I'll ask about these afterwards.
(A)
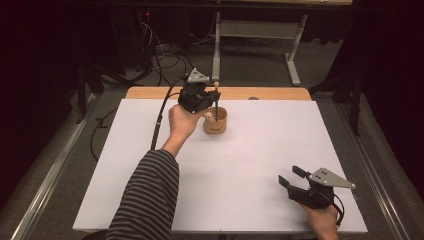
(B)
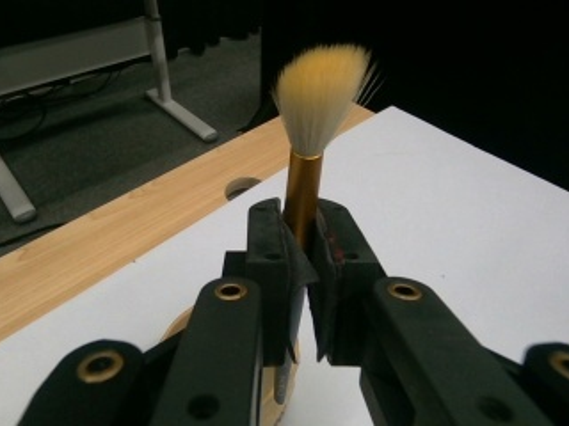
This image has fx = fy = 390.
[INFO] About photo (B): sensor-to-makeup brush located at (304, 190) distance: 3.7 inches
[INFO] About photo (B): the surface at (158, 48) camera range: 58.8 inches
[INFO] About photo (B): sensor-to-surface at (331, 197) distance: 15.6 inches
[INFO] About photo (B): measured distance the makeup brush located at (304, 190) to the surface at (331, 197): 12.0 inches
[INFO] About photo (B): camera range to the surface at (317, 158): 3.6 inches
